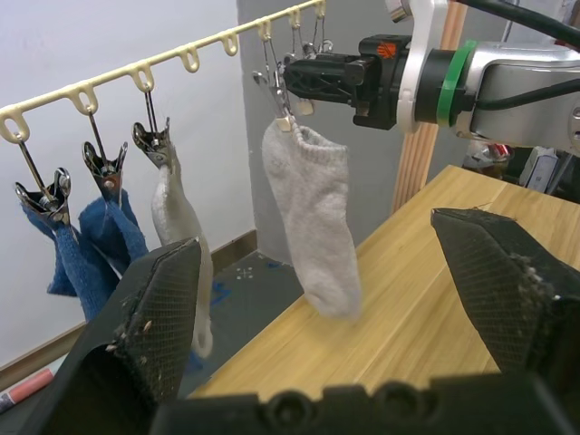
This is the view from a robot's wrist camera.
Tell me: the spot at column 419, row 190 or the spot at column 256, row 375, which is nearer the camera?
The spot at column 256, row 375
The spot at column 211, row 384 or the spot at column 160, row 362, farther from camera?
The spot at column 211, row 384
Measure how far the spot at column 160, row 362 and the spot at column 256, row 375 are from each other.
Around 10.1 inches
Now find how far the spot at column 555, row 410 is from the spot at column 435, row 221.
Around 2.6 inches
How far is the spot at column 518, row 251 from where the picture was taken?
Around 2.7 inches
